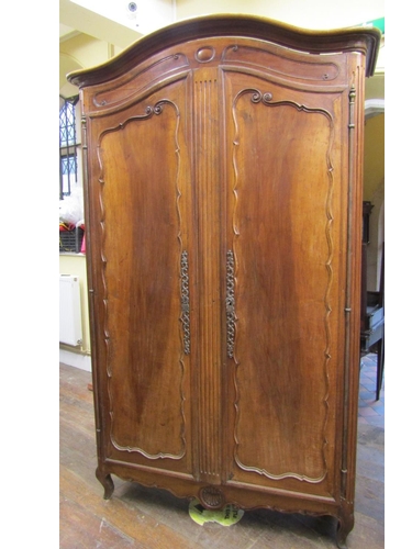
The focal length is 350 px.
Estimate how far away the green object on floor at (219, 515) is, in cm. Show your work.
Edge pixels: (188, 511), (241, 519)
Actual span: about 24.2 cm
Apparent span = sqrt((241 - 188)^2 + (519 - 511)^2) = 54 px
Depth = focal length * actual span / apparent span = 350 * 24.2 / 54 = 156.9 cm
